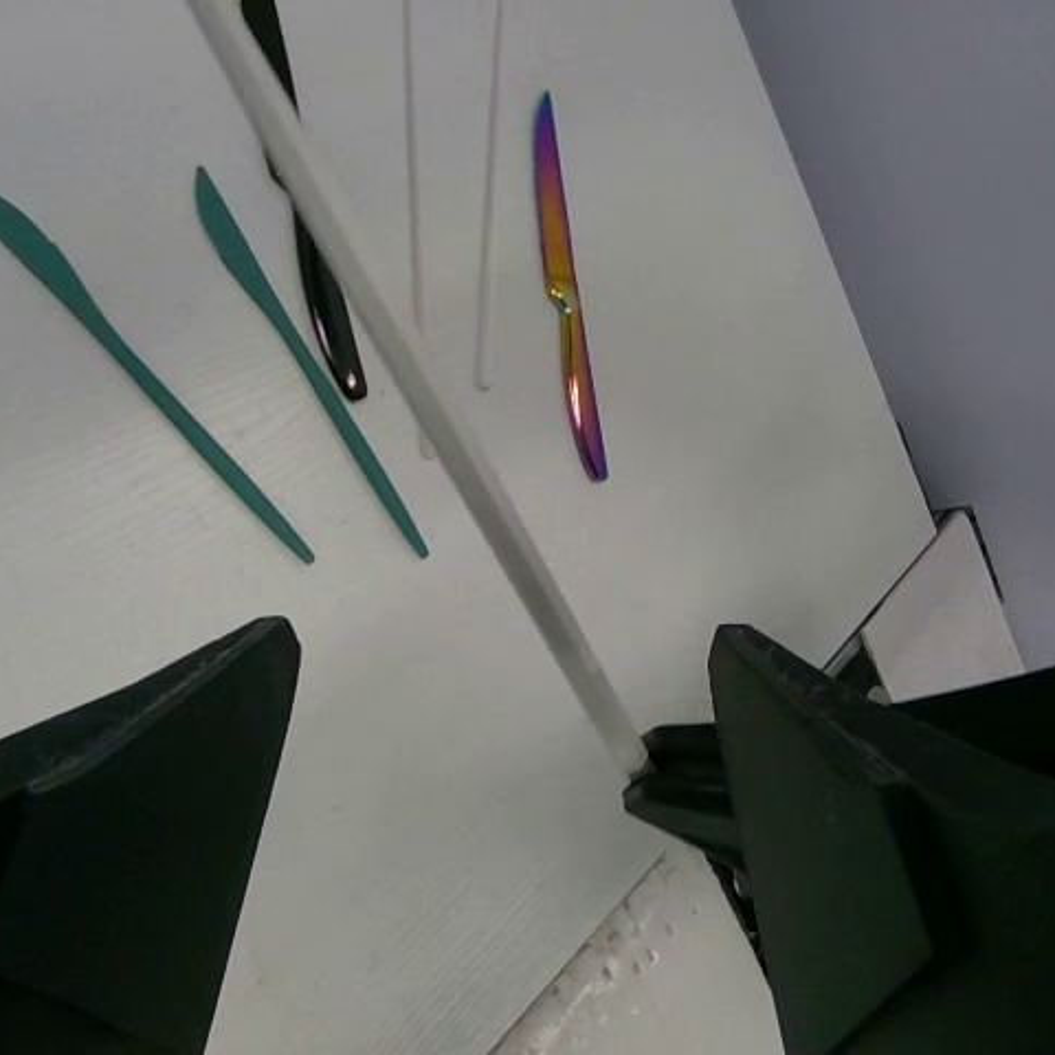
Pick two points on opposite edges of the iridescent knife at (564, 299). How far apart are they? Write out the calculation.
Physical span ≈ 20.1 cm
Endpoints: (536, 110), (592, 477)
Apparent span = sqrt((592 - 536)^2 + (477 - 110)^2) = 371 px
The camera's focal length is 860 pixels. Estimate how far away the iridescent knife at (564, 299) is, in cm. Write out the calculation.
Distance from the camera = focal length * physical span / apparent span = 860 * 20.1 / 371 = 46.6 cm
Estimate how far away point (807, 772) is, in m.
0.098
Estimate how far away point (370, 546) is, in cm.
38.2
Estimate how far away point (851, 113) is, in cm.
61.5
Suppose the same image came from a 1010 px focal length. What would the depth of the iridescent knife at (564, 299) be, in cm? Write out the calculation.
Distance from the camera = focal length * physical span / apparent span = 1010 * 20.1 / 371 = 54.7 cm
